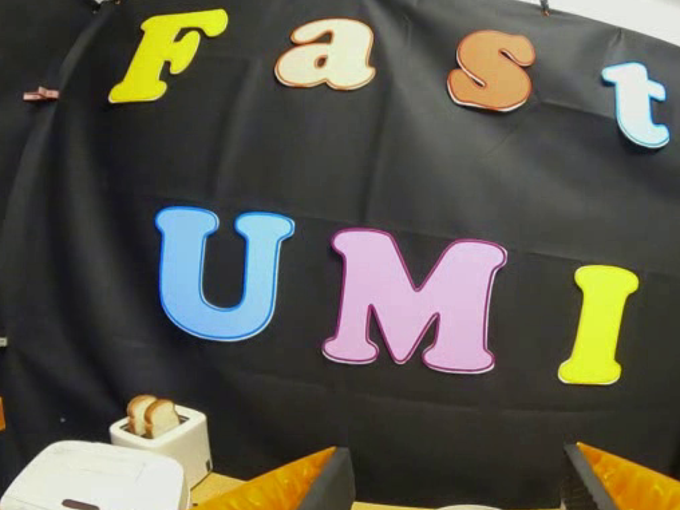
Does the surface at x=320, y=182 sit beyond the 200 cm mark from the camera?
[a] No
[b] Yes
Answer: a
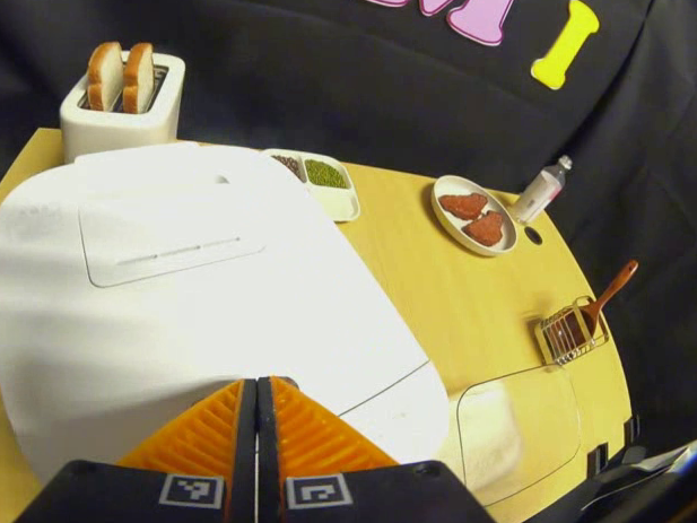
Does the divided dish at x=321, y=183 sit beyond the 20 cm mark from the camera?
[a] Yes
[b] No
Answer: a
